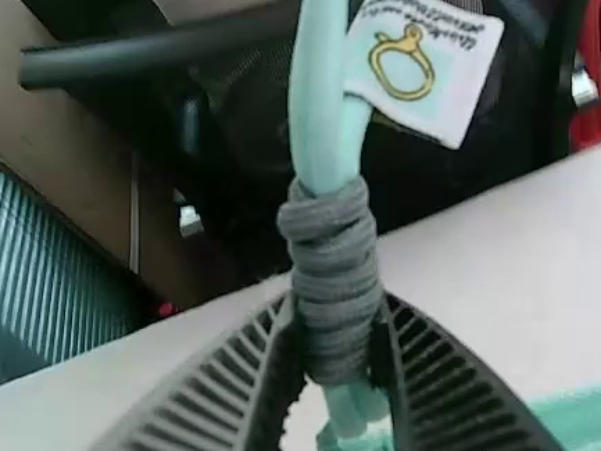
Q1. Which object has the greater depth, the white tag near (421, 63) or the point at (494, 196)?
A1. The point at (494, 196)

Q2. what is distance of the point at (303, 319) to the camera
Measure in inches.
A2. About 4.8 in

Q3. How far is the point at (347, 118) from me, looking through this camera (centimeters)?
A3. About 11.8 cm

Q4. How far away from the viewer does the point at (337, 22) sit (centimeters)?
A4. About 11.3 cm

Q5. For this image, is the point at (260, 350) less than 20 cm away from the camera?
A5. Yes

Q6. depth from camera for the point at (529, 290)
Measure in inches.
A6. About 17.9 in

